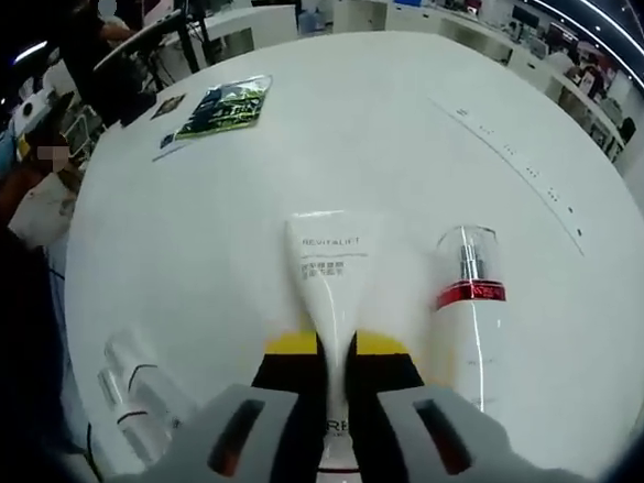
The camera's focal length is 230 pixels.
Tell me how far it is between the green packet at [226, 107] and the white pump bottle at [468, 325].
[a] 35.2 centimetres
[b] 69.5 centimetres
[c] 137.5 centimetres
a
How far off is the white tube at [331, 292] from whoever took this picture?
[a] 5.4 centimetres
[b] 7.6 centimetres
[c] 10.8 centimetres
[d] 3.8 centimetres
c
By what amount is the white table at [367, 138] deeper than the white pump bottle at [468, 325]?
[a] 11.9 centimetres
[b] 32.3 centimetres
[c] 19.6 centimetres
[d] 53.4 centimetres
a
